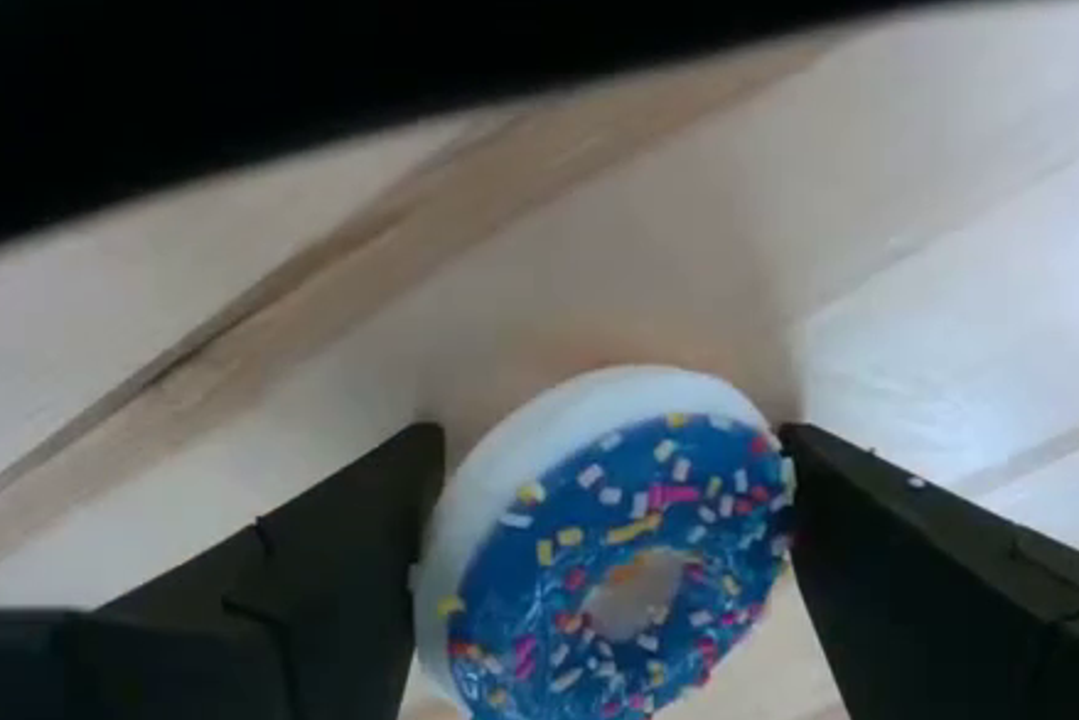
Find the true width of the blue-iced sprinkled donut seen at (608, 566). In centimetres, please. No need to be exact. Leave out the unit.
5
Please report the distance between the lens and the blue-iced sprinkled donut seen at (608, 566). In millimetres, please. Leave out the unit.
87
